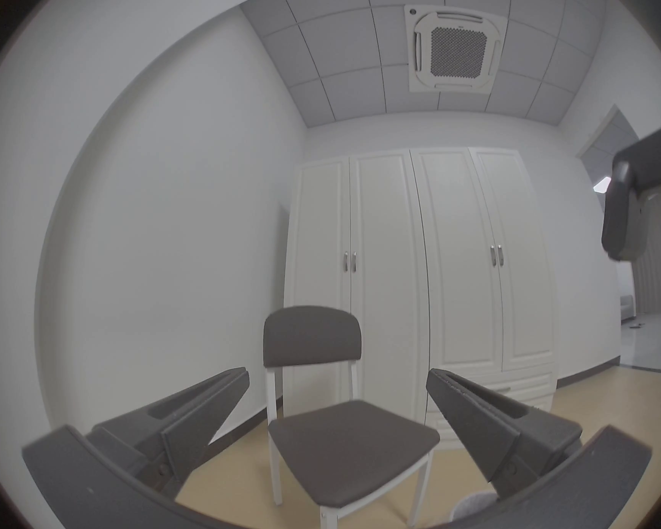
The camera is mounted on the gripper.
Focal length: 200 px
Input: Which is farther out, pixel 361,291 or pixel 341,179?
Output: Pixel 341,179
Input: Guess how far pixel 435,190 is from the lens. Report lengths in cm. Round it.
Output: About 101 cm
Input: What distance separates pixel 202,218 from the camera? Report lengths in cm. Round it.
Output: About 83 cm
Input: dist pixel 361,291 to pixel 412,120? Report lengths in cm. Round it.
Output: About 203 cm
